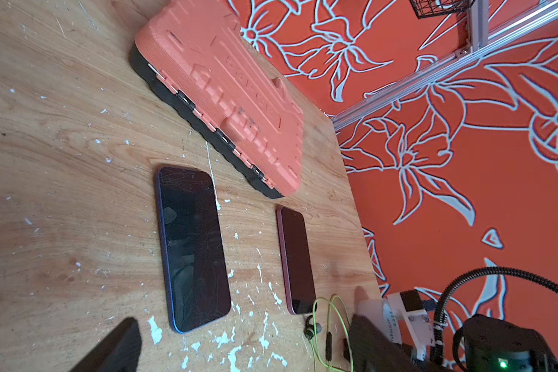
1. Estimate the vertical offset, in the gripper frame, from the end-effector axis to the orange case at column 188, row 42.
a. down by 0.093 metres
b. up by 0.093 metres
b. up by 0.093 metres
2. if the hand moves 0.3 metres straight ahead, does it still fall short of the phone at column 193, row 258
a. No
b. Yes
a. No
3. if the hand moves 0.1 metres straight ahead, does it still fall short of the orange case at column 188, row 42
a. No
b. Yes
b. Yes
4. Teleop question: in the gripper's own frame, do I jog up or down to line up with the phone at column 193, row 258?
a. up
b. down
b. down
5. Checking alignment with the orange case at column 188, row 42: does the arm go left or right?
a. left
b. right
a. left
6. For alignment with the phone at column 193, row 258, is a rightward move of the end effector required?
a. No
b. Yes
a. No
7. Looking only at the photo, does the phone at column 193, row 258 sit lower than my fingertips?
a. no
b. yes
a. no
